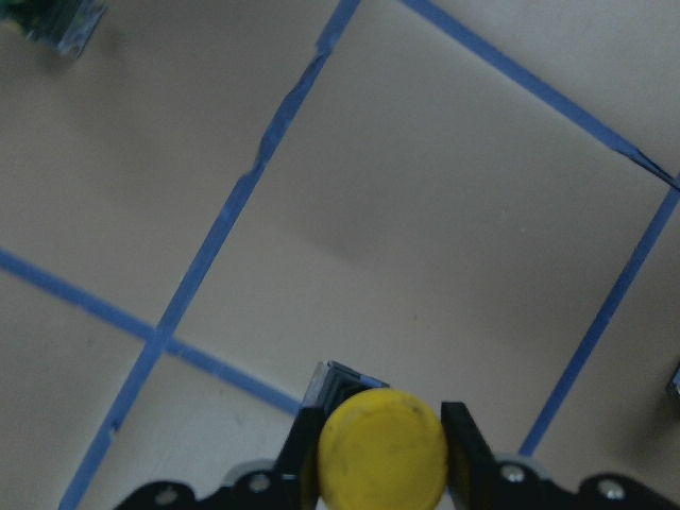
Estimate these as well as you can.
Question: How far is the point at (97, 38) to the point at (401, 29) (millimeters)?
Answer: 165

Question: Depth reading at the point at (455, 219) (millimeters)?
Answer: 295

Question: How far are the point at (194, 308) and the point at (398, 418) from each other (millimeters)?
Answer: 172

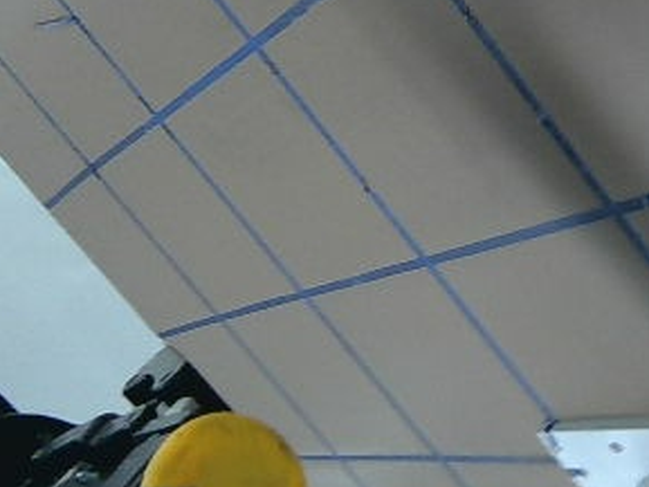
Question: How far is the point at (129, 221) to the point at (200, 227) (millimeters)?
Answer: 167

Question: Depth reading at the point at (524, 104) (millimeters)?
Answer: 682

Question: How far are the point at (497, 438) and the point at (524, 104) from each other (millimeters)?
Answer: 457

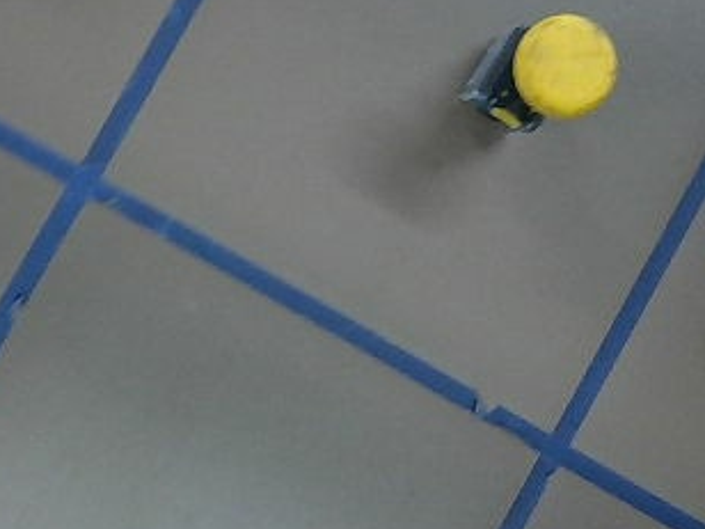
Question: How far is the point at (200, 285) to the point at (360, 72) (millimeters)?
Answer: 113

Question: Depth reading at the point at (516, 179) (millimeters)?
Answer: 466

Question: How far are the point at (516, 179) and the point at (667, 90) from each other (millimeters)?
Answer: 80

